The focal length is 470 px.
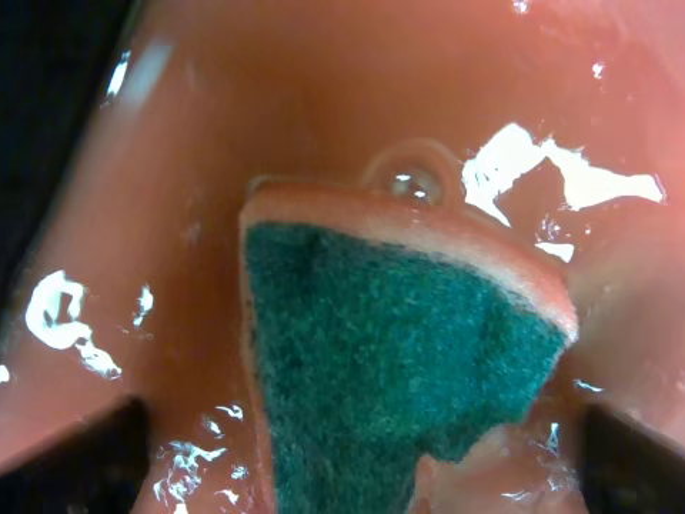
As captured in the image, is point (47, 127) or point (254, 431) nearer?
point (47, 127)

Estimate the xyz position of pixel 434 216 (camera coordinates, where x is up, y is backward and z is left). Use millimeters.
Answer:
(7, -82, -16)

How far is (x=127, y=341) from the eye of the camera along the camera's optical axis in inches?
3.52

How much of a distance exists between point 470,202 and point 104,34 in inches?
2.52

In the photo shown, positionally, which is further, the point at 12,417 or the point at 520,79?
the point at 12,417

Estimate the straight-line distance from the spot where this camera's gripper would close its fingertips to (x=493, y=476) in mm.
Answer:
31

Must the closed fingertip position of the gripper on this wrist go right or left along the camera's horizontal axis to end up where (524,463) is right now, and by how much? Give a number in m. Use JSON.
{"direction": "right", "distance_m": 0.035}

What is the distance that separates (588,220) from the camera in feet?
0.265

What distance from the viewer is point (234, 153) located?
0.081m

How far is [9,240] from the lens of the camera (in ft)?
0.255

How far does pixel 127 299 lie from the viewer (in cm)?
8.8

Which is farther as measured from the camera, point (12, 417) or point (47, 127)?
point (12, 417)

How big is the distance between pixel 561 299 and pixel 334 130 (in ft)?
0.167

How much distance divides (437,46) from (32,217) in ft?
0.239

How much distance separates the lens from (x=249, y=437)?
9.4 centimetres

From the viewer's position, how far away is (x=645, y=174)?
0.257 ft

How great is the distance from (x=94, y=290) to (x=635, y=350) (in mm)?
104

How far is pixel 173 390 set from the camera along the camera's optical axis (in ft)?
0.302

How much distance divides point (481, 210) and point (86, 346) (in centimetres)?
7.9

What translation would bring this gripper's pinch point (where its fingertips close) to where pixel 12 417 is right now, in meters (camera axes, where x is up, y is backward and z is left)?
(0.001, -0.001, 0.071)

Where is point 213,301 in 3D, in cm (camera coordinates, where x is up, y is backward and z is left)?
(-0.8, -8.7, 2.4)

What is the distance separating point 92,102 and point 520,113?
2.77 inches

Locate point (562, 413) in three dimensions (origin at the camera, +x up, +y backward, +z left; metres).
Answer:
(-0.032, -0.091, -0.045)

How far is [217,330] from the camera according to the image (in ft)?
0.291
